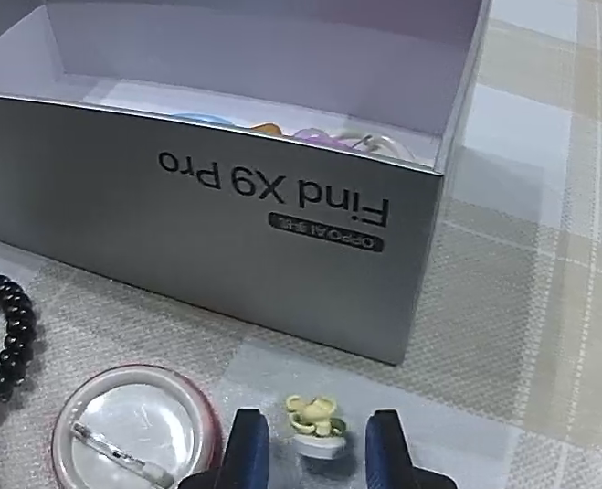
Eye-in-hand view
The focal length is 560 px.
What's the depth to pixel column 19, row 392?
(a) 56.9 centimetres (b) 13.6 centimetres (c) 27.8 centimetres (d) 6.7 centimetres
(b) 13.6 centimetres
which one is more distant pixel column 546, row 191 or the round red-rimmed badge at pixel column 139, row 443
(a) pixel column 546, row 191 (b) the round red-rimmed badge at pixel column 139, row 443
(a) pixel column 546, row 191
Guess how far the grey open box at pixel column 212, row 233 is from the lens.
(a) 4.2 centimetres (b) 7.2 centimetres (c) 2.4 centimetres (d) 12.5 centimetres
(d) 12.5 centimetres
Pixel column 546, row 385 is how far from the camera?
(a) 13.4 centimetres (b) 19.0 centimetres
(a) 13.4 centimetres
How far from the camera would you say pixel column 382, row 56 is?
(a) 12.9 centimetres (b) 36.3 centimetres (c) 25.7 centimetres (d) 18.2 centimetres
(d) 18.2 centimetres
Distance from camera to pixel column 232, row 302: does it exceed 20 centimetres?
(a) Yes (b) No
(b) No
